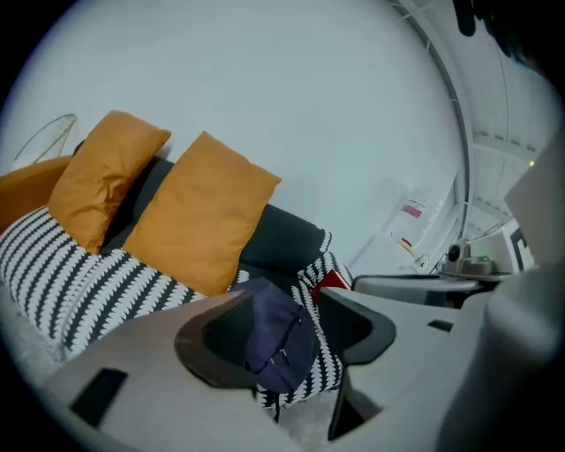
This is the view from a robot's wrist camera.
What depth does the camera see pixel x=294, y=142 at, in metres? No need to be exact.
approximately 0.56 metres
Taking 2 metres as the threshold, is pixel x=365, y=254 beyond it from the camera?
no
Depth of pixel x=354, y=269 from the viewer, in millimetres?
approximately 969 millimetres
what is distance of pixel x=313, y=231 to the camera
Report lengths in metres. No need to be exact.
approximately 0.74 metres
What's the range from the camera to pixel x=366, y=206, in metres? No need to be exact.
approximately 0.82 metres
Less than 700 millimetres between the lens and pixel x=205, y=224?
yes
